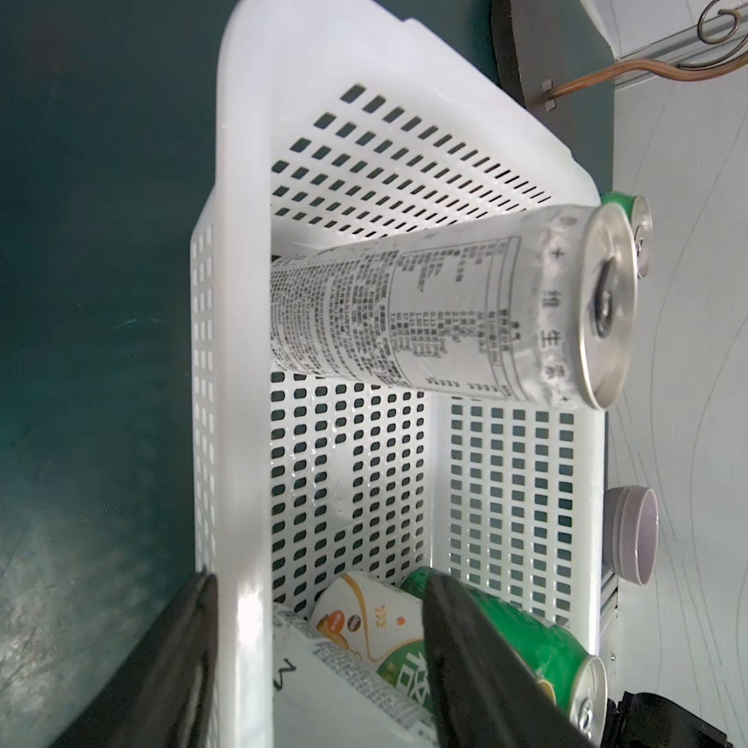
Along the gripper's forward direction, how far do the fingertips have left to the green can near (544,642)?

The axial distance from the jaws to the green can near (544,642) is 6.8cm.

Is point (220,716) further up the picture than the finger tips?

No.

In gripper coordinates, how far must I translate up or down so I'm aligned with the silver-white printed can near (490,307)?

For the arm to point straight at the silver-white printed can near (490,307), its up/down shift in the gripper frame is 5.0cm up.

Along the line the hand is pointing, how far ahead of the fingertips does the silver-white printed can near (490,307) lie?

Projected onto the approach axis, the distance from the fingertips to the silver-white printed can near (490,307) comes to 4.4cm.

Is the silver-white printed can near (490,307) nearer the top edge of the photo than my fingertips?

Yes.

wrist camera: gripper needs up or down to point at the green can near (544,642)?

From the wrist cam's viewpoint, getting the tool on the green can near (544,642) means going down.

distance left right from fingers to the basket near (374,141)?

To be in line with the basket near (374,141), the fingertips should slide 1.7cm to the right.

